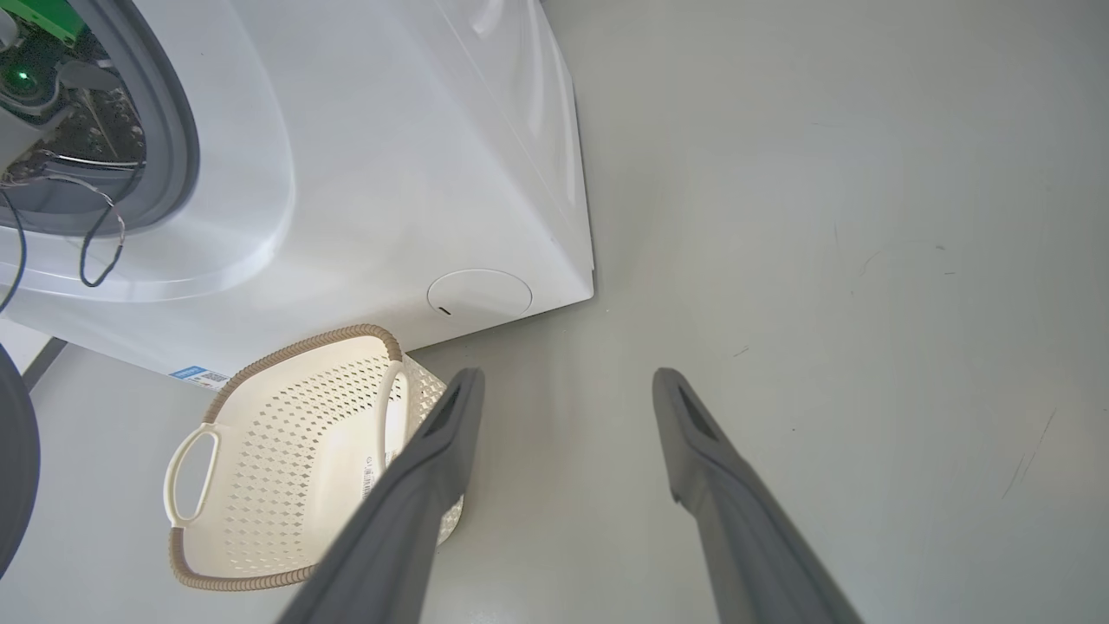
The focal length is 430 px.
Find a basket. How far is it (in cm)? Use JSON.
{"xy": [306, 427], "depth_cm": 52.2}
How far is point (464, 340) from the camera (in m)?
0.51
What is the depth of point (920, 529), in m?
0.26
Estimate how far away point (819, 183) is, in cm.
40.1
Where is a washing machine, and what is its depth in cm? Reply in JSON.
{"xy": [306, 157], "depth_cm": 27.0}
